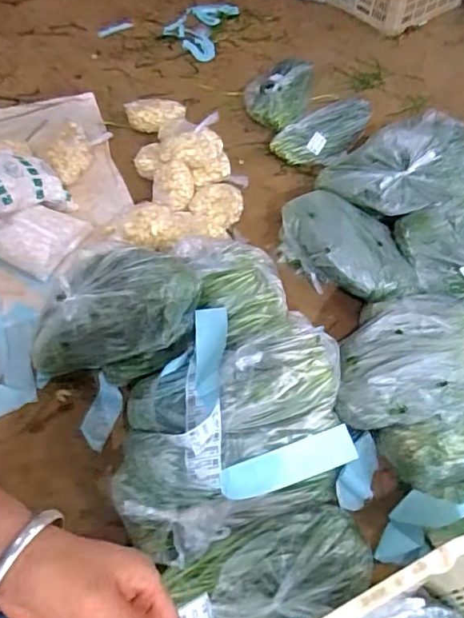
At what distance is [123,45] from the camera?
6.731 feet

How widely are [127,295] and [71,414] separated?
353 mm

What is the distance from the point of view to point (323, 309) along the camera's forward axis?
4.630ft

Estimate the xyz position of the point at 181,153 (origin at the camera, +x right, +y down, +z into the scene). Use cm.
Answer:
(-15.2, -46.8, 151.1)

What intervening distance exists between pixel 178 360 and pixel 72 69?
56.73 inches

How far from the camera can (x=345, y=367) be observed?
44.64 inches

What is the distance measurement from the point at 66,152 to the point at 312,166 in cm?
79.5

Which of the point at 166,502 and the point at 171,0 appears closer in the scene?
the point at 166,502

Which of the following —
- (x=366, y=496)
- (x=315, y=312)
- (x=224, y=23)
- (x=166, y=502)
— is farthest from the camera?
(x=224, y=23)

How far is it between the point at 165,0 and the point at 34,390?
6.170 feet

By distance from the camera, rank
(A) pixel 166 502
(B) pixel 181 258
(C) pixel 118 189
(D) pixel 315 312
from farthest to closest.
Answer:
1. (C) pixel 118 189
2. (D) pixel 315 312
3. (B) pixel 181 258
4. (A) pixel 166 502

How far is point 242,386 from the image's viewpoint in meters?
1.04

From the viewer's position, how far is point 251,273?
1.23m

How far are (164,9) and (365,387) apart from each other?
6.648 feet

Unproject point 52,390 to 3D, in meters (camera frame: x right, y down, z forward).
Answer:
(-0.432, 0.194, 1.287)

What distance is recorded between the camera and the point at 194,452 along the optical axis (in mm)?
976

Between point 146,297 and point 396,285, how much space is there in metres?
0.64

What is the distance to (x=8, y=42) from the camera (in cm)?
194.4

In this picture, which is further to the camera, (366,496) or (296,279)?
(296,279)

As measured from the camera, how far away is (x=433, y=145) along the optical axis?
1.40m

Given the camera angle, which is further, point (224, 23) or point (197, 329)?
point (224, 23)

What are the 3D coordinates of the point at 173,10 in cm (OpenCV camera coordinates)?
(-27.4, -138.6, 228.5)

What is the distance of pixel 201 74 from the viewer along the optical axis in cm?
200.2
